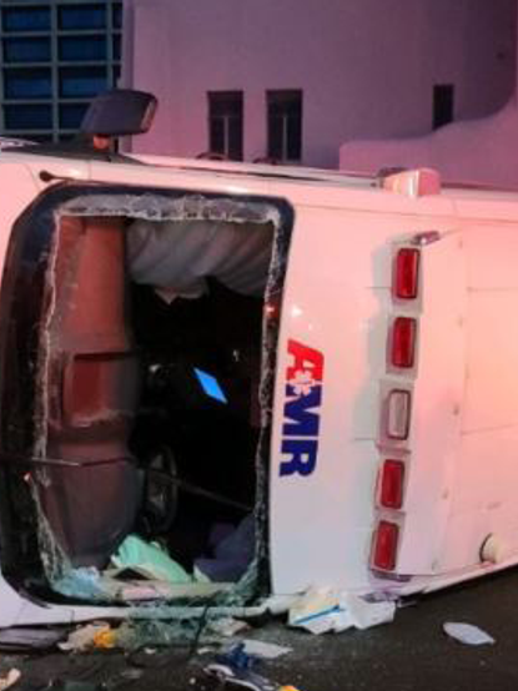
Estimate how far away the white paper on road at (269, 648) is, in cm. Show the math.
Endpoints: (241, 641), (291, 651)
Physical span ~ 18.4 cm
Span in pixels = sqrt((291 - 241)**2 + (651 - 641)**2) = 51 px
Focal length ~ 1130 px
Depth = focal length * physical span / span in pixels = 1130 * 18.4 / 51 = 407.7 cm
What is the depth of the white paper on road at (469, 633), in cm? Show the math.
Endpoints: (442, 626), (494, 642)
Physical span ~ 21.0 cm
Span in pixels = sqrt((494 - 442)**2 + (642 - 626)**2) = 54 px
Depth = focal length * physical span / span in pixels = 1130 * 21.0 / 54 = 439.4 cm
